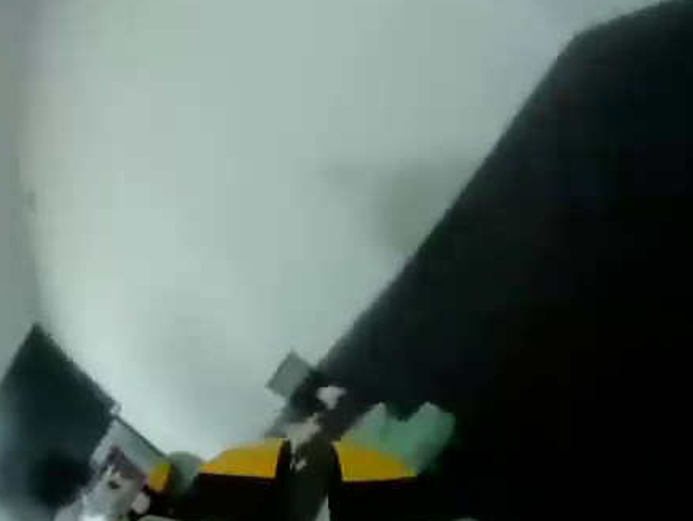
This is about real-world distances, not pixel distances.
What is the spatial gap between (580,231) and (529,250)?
56 millimetres

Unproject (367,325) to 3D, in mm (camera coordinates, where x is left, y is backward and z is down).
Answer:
(-42, -661, 129)

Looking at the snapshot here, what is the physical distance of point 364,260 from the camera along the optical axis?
74.7cm

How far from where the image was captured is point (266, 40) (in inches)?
22.00

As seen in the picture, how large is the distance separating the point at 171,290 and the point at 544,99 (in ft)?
3.644

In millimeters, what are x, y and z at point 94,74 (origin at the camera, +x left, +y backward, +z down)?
(710, -673, -577)

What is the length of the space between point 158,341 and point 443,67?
4.368 ft

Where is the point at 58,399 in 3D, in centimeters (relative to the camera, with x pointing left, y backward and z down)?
(76.2, -59.7, 36.1)

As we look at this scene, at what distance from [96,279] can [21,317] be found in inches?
33.05

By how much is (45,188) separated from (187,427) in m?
1.460

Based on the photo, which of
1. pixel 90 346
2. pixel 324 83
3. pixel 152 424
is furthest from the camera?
pixel 152 424

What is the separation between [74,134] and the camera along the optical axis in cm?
80.3

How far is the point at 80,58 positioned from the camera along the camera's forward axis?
2.145 ft

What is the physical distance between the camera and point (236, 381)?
1.141 m

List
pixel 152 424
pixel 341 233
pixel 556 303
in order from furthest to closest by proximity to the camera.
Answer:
pixel 152 424
pixel 341 233
pixel 556 303

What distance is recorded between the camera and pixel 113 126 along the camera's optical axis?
0.749 m

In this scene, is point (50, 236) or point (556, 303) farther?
point (50, 236)

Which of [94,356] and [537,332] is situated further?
[94,356]

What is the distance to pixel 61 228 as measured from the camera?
106.4 cm

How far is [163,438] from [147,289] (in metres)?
1.535

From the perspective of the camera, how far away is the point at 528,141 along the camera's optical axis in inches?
14.67

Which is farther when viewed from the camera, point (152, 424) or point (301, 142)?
point (152, 424)

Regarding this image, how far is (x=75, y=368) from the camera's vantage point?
64.6 centimetres
